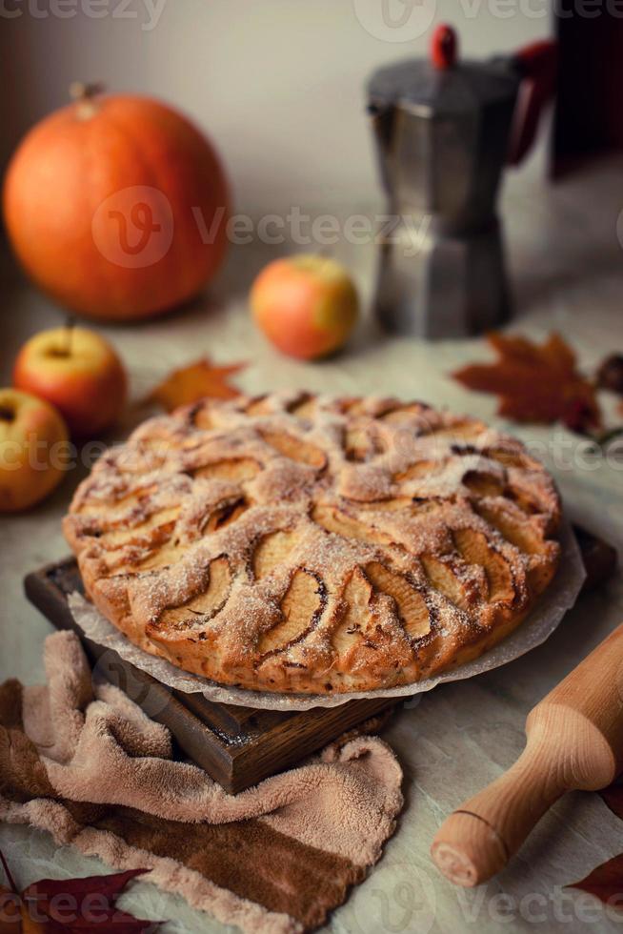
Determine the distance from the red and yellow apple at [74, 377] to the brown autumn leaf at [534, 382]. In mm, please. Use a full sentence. The Euclidean distance from the red and yellow apple at [74, 377] to the brown autumn leaf at [534, 382] measures 303 millimetres.
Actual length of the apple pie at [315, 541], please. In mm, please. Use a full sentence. Along its longest axis, the apple pie at [315, 541] measures 241 millimetres.
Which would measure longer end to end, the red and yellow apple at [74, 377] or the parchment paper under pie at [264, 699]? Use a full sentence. Going by longest dimension, the larger of the red and yellow apple at [74, 377] and the parchment paper under pie at [264, 699] is the parchment paper under pie.
